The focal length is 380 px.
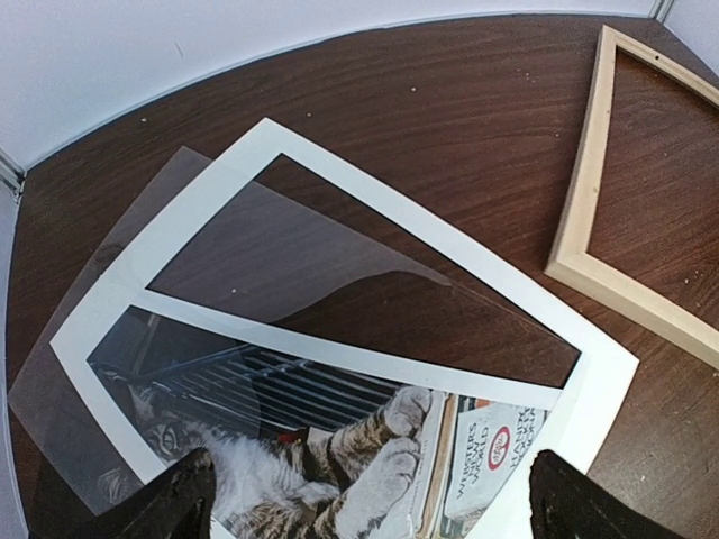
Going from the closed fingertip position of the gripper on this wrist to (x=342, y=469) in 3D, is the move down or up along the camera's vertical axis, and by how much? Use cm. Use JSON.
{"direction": "down", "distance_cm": 6.9}

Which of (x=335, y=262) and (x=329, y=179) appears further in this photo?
(x=329, y=179)

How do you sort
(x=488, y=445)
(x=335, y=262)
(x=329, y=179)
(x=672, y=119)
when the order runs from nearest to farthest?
(x=488, y=445) < (x=335, y=262) < (x=329, y=179) < (x=672, y=119)

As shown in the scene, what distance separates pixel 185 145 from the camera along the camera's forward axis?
0.339 meters

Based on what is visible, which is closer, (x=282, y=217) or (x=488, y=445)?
(x=488, y=445)

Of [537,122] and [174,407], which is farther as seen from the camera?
[537,122]

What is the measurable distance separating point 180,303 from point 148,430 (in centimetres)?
10.1

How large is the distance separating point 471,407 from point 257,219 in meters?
0.217

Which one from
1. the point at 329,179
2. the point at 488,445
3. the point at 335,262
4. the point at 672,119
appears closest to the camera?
the point at 488,445

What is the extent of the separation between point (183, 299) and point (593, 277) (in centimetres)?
31.6

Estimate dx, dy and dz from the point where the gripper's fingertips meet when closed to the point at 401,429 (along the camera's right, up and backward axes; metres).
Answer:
(0.020, -0.043, -0.138)

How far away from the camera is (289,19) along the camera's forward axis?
0.384 meters

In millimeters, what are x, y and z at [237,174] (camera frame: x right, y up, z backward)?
(-119, 95, -319)

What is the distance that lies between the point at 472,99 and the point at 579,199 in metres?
0.156

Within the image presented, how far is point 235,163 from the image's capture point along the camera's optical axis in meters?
0.325

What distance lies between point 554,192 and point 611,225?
0.061m

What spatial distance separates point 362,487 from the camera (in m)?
0.217

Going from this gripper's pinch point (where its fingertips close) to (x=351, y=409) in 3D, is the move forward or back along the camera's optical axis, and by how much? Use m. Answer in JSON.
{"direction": "forward", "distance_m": 0.145}

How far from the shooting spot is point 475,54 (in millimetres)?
384

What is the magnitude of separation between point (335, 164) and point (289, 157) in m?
0.044

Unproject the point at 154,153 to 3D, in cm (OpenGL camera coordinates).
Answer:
(-22.6, 13.3, -33.9)

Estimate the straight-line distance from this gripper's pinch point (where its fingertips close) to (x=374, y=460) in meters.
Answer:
0.145

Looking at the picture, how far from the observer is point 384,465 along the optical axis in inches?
8.76

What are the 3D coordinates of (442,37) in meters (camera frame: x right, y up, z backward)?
(0.090, 0.302, -0.399)

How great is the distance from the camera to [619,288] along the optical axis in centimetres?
24.8

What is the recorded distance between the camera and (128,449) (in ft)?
0.739

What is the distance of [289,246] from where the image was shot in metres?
0.287
